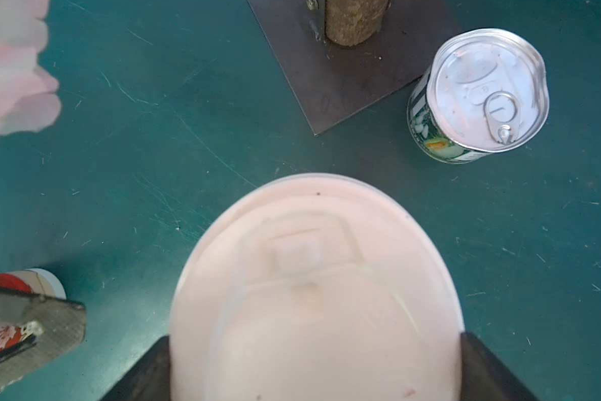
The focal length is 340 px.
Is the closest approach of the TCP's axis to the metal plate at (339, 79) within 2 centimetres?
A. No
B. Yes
A. No
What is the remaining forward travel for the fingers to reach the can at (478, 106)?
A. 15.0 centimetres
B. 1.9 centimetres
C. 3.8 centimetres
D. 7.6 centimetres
A. 15.0 centimetres
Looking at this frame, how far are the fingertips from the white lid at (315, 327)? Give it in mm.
15 millimetres.
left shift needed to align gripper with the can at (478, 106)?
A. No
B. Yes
A. No
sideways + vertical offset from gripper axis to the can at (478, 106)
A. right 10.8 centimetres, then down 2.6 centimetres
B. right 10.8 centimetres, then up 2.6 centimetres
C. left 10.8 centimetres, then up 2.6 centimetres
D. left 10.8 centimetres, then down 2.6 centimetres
B. right 10.8 centimetres, then up 2.6 centimetres
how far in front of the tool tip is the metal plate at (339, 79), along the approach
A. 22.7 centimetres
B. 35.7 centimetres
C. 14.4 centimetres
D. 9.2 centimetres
A. 22.7 centimetres
